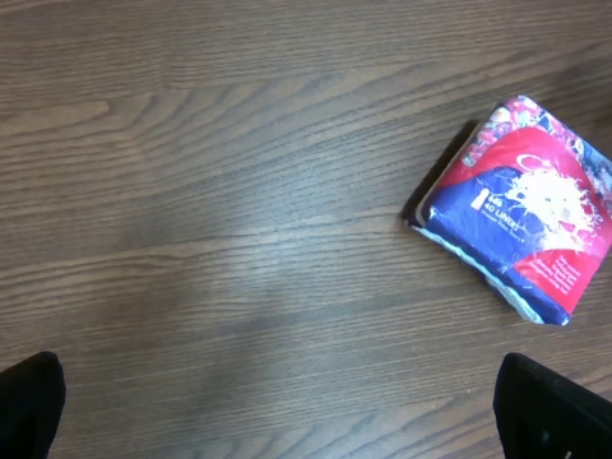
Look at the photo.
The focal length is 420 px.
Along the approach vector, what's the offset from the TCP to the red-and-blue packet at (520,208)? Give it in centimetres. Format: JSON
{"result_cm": 20.3}
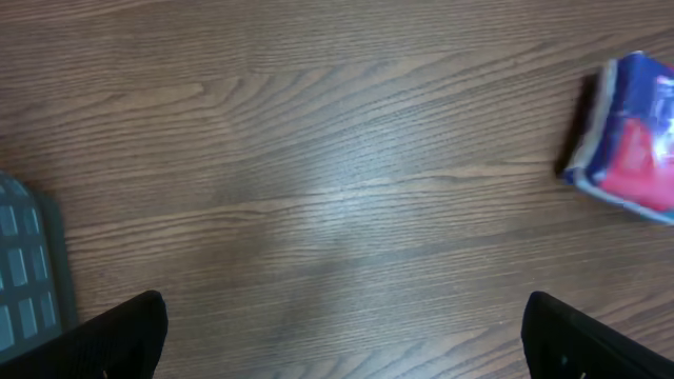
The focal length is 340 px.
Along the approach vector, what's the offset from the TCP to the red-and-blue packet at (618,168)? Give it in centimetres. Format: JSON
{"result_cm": 21.4}
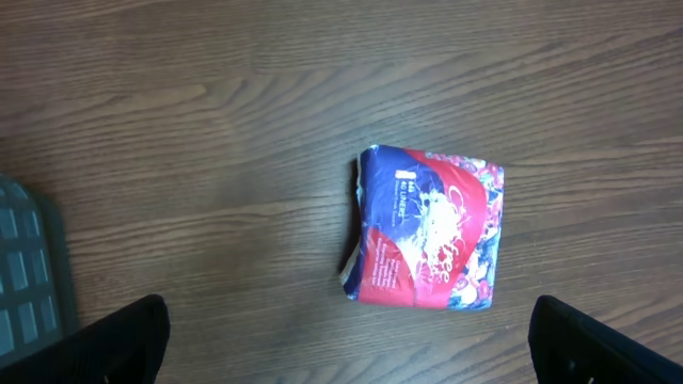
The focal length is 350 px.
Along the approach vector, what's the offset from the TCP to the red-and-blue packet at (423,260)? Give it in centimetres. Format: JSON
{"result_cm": 15.7}
